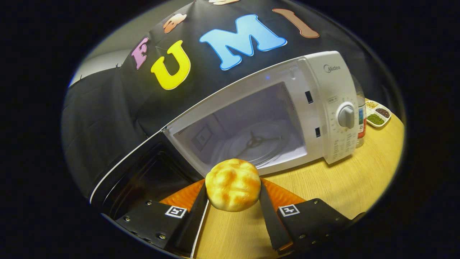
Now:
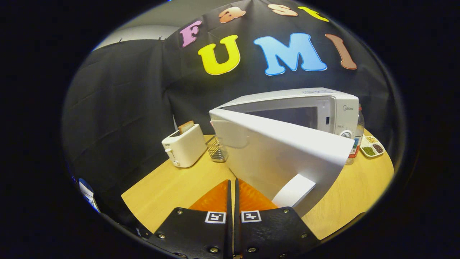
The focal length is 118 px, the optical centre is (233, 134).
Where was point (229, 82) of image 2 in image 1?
[188, 91]
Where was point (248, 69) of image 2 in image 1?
[202, 71]
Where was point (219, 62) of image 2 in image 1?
[171, 73]
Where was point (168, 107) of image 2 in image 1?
[143, 134]
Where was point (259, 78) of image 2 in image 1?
[216, 77]
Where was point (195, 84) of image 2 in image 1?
[158, 104]
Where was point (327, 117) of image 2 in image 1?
[307, 92]
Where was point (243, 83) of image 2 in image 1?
[201, 88]
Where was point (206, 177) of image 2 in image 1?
hidden
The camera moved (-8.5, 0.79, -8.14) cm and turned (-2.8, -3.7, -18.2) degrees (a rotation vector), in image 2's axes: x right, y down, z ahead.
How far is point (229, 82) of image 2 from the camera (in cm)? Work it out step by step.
In image 1: (188, 91)
Lens distortion: too large to triangulate
Depth ≈ 63.3 cm
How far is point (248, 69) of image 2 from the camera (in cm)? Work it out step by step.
In image 1: (202, 71)
Lens distortion: too large to triangulate
Depth ≈ 55.4 cm
